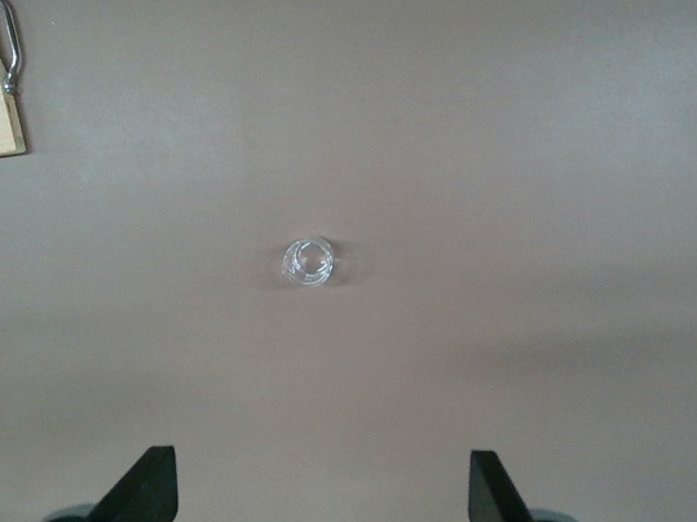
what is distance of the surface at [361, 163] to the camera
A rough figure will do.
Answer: 539 millimetres
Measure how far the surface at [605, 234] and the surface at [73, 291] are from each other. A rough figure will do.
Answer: 600 millimetres
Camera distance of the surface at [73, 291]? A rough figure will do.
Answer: 576 millimetres
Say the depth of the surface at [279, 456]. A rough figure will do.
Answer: 597 millimetres
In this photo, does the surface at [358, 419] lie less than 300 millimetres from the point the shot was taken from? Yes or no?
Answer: no
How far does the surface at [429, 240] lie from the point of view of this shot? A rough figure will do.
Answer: 548 millimetres
